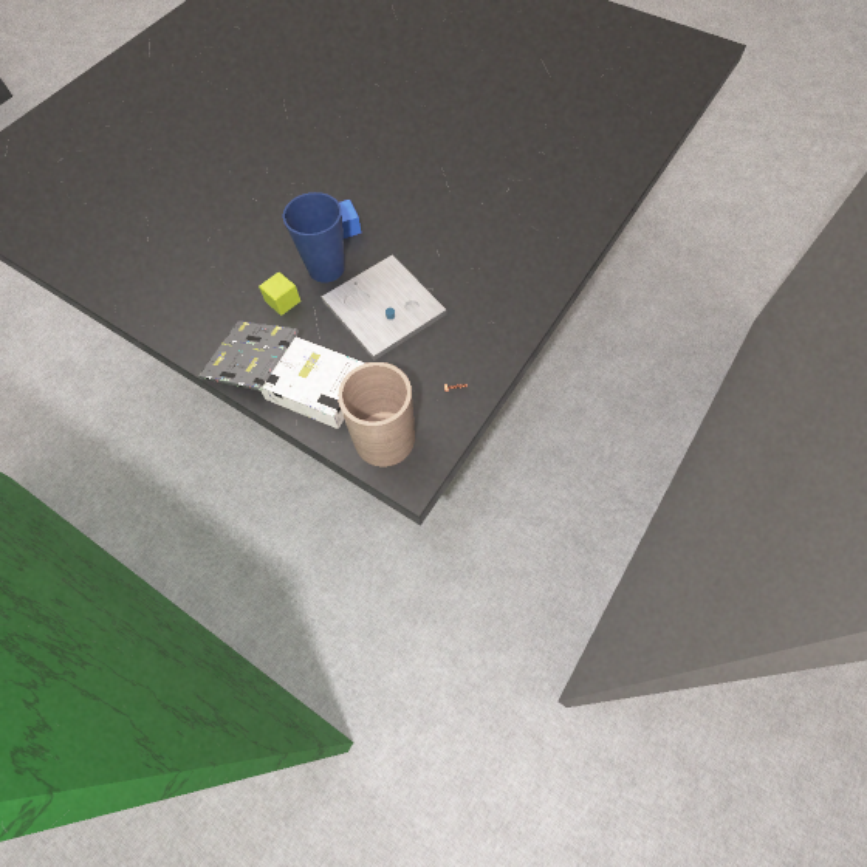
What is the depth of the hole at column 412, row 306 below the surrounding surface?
around 0.7 cm
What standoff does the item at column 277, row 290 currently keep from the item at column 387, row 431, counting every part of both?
around 20.3 cm
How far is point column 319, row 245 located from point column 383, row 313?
around 11.9 cm
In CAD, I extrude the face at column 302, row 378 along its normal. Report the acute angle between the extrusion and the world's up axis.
around 0 deg
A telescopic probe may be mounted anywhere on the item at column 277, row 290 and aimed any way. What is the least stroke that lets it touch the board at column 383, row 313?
around 3.0 cm
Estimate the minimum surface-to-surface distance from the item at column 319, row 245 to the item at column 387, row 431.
around 21.3 cm
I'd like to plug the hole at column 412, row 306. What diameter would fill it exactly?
around 2.0 cm
